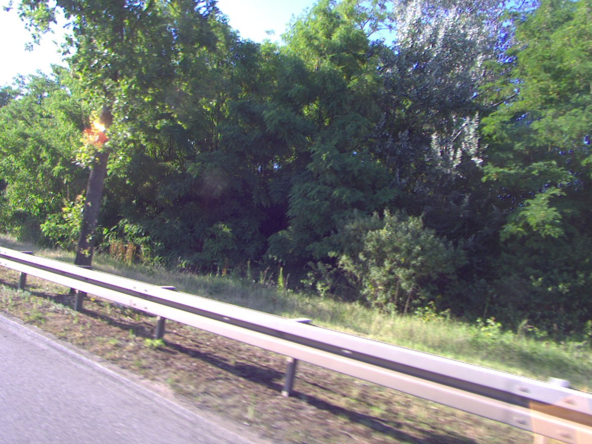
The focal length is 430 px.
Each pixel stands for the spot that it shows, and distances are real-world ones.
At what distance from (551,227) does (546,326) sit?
226cm

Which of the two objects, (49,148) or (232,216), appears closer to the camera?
(49,148)

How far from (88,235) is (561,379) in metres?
7.69

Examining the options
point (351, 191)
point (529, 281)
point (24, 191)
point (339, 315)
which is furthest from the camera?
point (24, 191)

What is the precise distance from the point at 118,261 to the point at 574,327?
14411 mm

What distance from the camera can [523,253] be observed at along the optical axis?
11692 mm

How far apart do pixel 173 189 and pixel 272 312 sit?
25.4ft

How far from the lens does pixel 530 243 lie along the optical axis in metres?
11.4

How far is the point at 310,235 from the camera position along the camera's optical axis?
1446cm

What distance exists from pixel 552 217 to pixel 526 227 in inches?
34.4

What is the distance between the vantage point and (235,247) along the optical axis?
15.6 meters

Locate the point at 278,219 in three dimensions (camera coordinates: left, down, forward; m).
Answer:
(0.79, -0.10, 18.30)

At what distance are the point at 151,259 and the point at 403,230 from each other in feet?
30.9

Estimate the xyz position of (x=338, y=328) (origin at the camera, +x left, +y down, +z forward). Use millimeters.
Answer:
(-798, 1936, 8096)

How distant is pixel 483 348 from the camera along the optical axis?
7.66m

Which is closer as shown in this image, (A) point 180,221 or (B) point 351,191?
(B) point 351,191

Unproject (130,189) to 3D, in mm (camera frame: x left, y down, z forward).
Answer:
(6495, -1238, 16445)

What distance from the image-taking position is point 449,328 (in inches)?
358

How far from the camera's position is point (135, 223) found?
16650 mm

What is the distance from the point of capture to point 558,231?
1070 centimetres

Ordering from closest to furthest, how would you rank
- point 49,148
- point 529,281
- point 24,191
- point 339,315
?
1. point 339,315
2. point 529,281
3. point 49,148
4. point 24,191

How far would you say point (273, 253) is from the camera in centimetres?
1527

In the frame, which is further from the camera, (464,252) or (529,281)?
(464,252)
